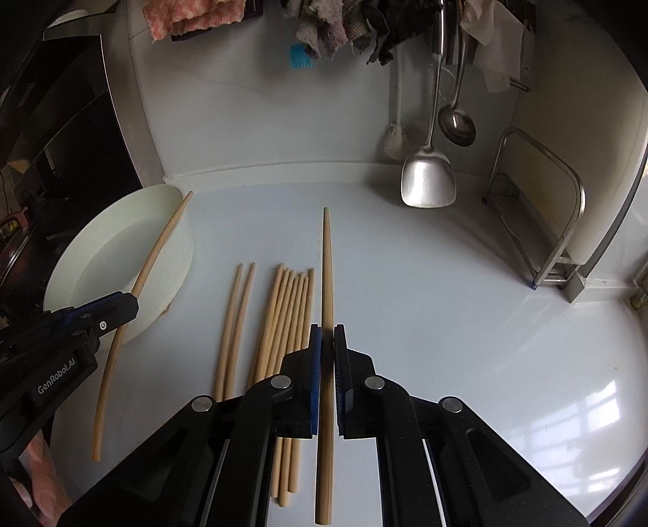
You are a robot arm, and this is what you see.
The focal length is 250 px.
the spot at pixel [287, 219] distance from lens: 36.5 centimeters
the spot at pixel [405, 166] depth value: 33.0 centimeters
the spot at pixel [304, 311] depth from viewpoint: 25.4 centimeters
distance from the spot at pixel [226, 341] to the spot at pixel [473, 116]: 48.8 centimeters
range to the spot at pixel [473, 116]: 30.0 centimeters
